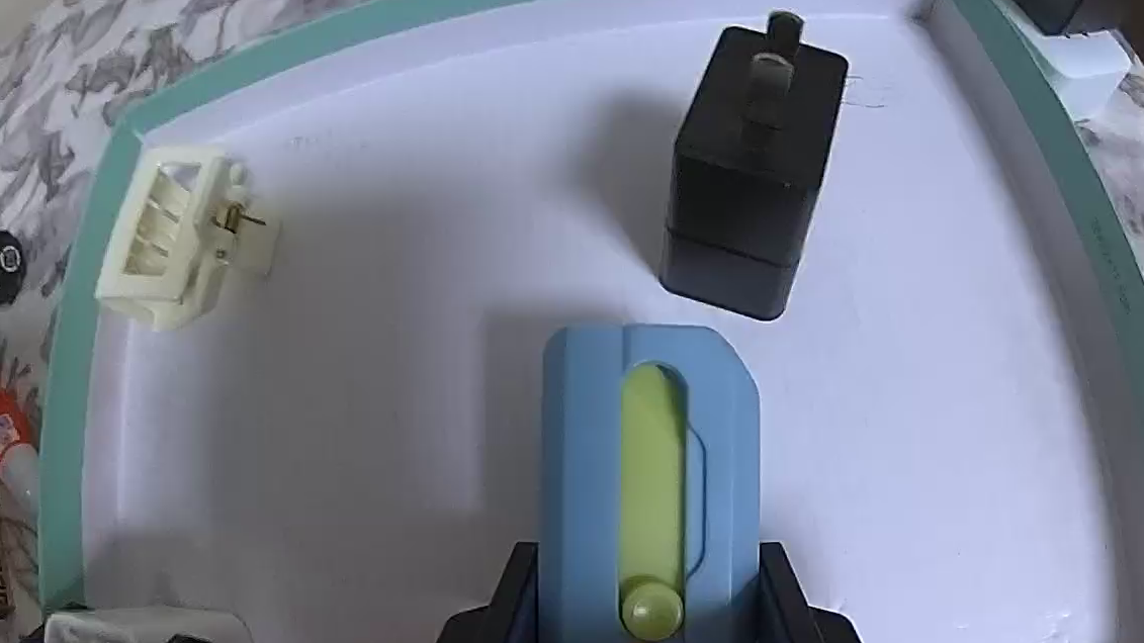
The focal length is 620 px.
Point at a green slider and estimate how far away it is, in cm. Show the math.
Pixel: (650, 493)
Endpoints: (649, 641), (656, 364)
Size in pixels = √((656 - 649)² + (641 - 364)²) = 277 px
Physical size ≈ 4.8 cm
Distance = focal length · physical size / size in pixels = 620 · 4.8 / 277 = 10.7 cm
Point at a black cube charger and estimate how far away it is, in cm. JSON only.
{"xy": [752, 180], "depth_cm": 10.0}
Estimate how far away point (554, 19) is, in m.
0.17
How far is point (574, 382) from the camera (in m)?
0.11
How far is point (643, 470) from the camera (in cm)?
10.5
